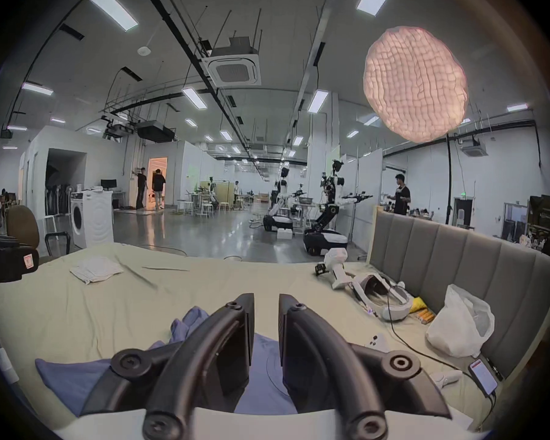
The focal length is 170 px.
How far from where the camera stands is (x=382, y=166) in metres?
2.262

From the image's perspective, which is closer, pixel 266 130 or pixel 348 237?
pixel 348 237

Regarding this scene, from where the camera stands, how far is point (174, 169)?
6.146 m

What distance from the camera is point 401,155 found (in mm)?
6319

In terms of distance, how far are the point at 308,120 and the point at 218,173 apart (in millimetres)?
4351

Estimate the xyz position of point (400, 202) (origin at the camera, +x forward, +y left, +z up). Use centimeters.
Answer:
(337.7, -295.2, 42.1)

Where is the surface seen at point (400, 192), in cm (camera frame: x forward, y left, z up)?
(341.2, -298.9, 64.4)

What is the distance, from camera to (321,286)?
2.497 feet

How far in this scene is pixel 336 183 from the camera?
243.9 centimetres

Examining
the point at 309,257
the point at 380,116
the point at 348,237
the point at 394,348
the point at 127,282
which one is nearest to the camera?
the point at 394,348

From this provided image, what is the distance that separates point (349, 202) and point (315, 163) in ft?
12.344

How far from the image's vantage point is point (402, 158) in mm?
6317

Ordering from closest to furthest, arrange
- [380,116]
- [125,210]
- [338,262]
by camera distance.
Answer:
[338,262] → [380,116] → [125,210]

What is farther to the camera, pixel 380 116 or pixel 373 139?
pixel 373 139

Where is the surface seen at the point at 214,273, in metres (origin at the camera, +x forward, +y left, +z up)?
(0.786, 0.295, -0.264)

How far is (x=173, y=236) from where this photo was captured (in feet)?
9.907

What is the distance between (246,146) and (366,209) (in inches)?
237.34

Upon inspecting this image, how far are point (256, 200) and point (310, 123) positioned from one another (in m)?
3.771

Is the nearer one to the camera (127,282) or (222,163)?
(127,282)

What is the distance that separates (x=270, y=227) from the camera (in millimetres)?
4095

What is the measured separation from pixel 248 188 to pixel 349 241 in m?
4.810

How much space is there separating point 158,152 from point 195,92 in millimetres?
3995

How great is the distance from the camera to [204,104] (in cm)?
396.4
